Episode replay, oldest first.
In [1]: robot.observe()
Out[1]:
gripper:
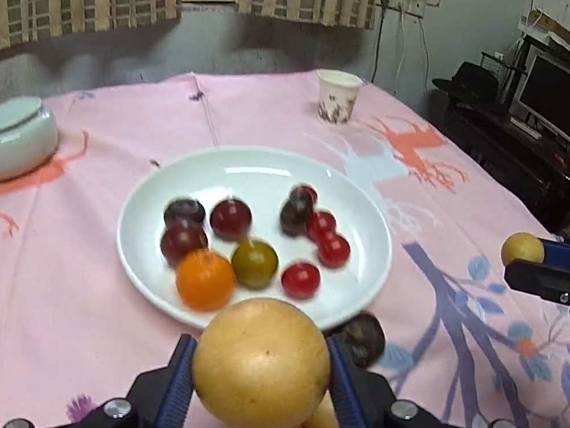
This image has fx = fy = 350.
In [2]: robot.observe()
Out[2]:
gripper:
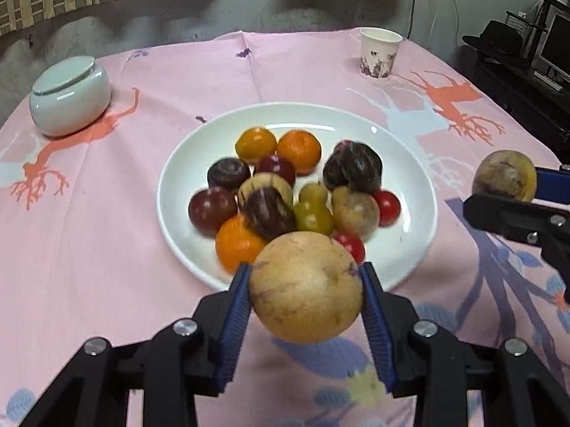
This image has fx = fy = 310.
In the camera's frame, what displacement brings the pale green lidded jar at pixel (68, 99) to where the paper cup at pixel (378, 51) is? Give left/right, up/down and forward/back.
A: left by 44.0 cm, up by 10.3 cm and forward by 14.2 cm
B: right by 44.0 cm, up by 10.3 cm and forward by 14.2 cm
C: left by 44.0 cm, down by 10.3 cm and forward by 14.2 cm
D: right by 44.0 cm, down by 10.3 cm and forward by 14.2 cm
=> B
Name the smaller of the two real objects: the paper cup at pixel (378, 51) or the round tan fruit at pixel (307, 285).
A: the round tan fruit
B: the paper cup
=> A
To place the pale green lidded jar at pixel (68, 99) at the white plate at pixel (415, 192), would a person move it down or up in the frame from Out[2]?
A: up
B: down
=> B
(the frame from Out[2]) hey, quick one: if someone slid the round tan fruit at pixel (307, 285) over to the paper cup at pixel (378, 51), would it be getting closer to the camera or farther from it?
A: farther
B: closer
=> A
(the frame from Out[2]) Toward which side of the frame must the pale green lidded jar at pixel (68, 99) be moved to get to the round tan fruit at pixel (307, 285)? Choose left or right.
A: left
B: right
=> B
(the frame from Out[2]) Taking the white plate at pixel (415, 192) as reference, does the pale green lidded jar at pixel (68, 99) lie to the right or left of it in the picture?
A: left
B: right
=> A
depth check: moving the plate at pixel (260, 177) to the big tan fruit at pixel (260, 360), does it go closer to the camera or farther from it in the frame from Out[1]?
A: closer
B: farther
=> A
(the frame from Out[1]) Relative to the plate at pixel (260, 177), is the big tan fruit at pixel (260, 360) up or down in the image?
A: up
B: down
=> B
